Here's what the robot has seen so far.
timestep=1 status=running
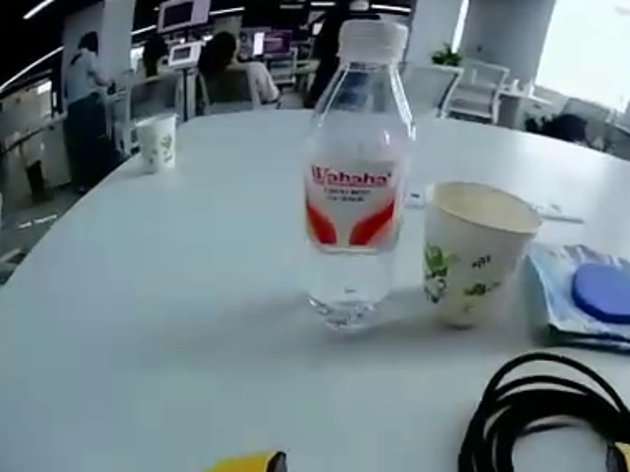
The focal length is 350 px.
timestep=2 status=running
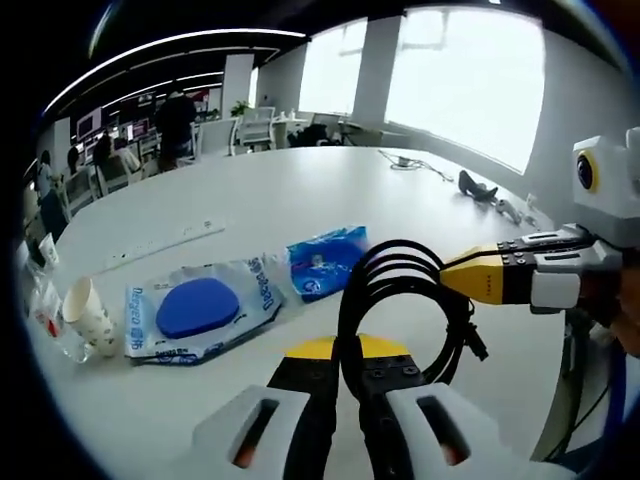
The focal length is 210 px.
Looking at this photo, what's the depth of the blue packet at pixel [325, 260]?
~0.291 m
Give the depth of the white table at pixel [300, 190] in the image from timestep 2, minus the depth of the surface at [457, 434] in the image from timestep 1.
0.370 m
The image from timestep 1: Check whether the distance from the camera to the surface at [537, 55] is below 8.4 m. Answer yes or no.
Yes
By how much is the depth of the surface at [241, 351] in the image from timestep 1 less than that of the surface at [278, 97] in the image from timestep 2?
3.891 m
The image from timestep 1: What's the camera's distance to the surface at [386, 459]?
~0.139 m
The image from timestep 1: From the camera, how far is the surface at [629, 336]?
~0.176 m
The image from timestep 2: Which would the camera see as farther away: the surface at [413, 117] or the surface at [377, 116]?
The surface at [377, 116]
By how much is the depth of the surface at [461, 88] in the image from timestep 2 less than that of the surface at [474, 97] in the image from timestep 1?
1.402 m
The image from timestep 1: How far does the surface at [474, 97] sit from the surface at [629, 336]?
~3.175 m
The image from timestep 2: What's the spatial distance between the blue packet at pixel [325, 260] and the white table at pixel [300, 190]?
~0.287 m
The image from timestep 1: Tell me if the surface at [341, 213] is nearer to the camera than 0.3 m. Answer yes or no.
Yes
